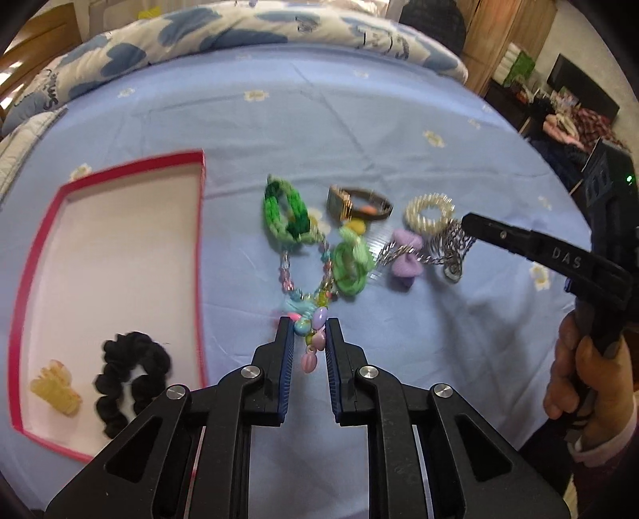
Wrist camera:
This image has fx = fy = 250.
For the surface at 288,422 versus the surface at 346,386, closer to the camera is the surface at 346,386.
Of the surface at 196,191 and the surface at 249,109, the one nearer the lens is the surface at 196,191.
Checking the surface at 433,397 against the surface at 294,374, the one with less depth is the surface at 433,397.
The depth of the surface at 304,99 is 14.3 inches.
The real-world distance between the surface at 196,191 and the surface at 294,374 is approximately 7.8 inches.
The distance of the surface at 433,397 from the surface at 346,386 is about 1.2 inches.
